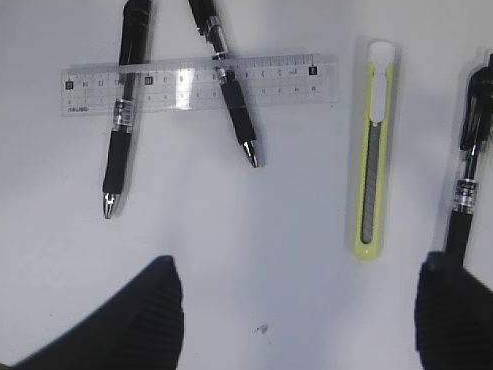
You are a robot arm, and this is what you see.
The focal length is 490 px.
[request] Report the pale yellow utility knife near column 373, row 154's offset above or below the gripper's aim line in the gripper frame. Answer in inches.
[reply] 1.5 in down
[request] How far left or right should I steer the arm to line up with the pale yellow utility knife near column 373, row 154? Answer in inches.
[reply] 1.9 in to the right
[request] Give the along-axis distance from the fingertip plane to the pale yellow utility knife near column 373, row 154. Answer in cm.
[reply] approximately 16.2 cm
